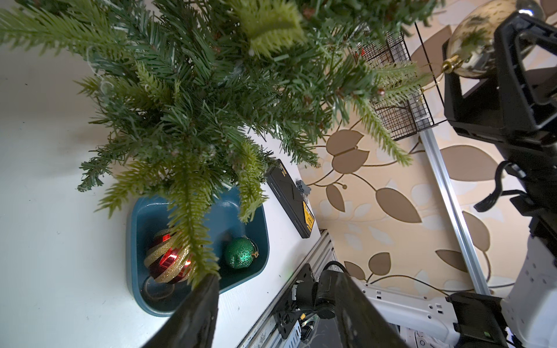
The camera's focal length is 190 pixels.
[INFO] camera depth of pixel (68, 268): 0.229 m.
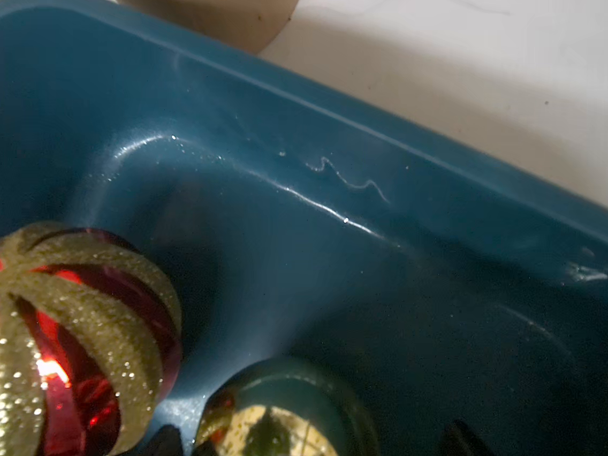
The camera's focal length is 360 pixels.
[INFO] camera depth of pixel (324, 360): 0.138 m.
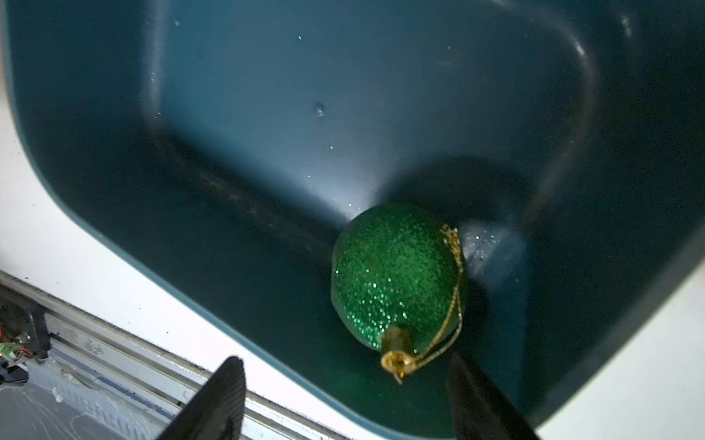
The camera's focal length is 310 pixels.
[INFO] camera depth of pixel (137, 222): 0.159 m.
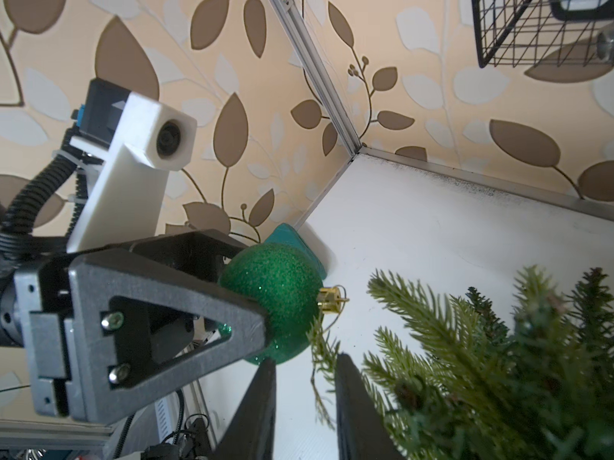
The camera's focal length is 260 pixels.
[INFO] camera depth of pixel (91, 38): 0.410 m.
